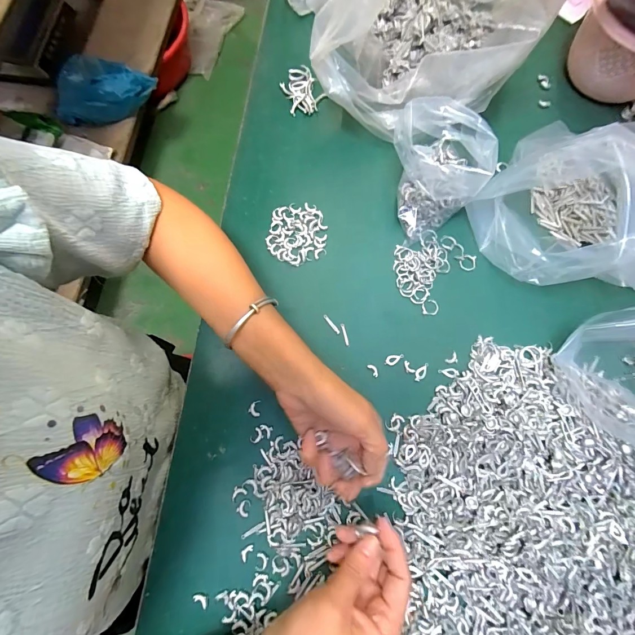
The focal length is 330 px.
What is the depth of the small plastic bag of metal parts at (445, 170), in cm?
35.2
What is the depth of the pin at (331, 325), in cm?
35.6
